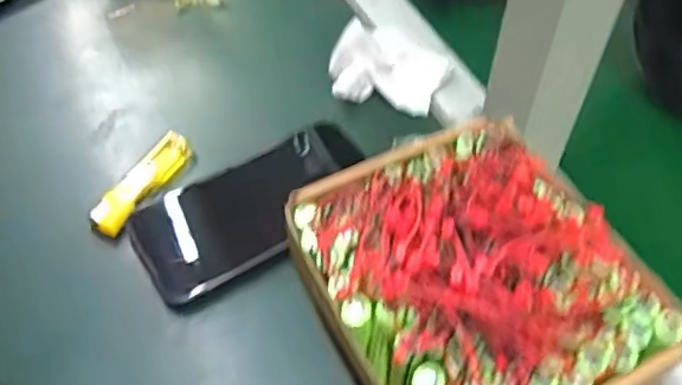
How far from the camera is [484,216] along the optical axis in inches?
12.61

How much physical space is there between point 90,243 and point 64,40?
0.643ft

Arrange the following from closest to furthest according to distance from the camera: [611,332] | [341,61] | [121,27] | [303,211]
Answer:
[611,332], [303,211], [341,61], [121,27]

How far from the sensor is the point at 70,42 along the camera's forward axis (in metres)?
0.517

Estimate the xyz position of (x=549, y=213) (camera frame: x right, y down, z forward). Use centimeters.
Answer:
(10.0, 1.0, 31.9)

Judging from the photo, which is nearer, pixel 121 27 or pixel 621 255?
pixel 621 255

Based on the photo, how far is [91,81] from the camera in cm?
48.7

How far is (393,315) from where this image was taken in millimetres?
316

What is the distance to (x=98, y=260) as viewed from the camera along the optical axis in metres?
0.397

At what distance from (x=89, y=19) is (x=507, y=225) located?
379mm

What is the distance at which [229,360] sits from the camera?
1.166ft

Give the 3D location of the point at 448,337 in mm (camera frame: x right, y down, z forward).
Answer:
(47, 64, 297)

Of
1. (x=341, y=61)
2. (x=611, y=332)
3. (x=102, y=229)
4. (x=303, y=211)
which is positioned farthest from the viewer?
(x=341, y=61)

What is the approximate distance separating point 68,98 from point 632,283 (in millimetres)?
377

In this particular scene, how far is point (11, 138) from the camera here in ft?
1.492

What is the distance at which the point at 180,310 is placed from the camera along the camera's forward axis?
375mm

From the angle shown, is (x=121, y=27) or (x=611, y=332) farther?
(x=121, y=27)

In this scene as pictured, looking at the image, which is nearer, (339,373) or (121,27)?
(339,373)

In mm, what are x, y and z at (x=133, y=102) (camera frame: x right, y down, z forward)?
(-144, -63, 472)

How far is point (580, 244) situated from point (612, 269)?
0.020m

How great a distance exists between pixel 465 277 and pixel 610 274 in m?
0.084

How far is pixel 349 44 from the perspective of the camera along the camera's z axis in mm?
450

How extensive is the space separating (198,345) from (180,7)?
0.939 feet
